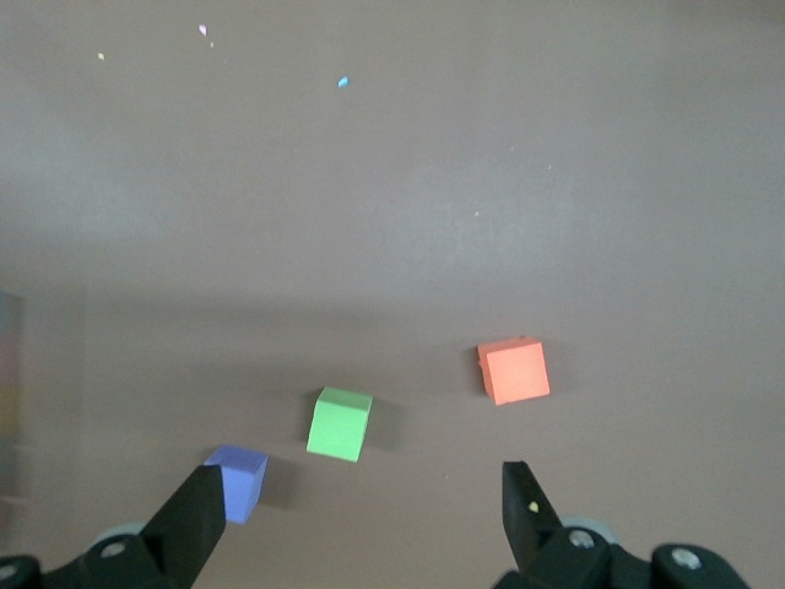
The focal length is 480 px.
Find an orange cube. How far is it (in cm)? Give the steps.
Pixel: (510, 362)
Opposite edges: (483, 375), (544, 364)
Apparent size = √((544 − 483)² + (375 − 364)²) = 62 px
Real size ≈ 6.8 cm
Depth = focal length × real size / apparent size = 480 × 6.8 / 62 = 52.6 cm
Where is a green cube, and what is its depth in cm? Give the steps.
Pixel: (336, 436)
Opposite edges: (332, 456), (346, 392)
Apparent size = √((346 − 332)² + (456 − 392)²) = 66 px
Real size ≈ 7.3 cm
Depth = focal length × real size / apparent size = 480 × 7.3 / 66 = 53.1 cm
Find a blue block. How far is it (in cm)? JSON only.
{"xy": [241, 465], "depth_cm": 54.8}
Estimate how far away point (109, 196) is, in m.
0.569
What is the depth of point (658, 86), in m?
0.551
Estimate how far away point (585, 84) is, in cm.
55.2
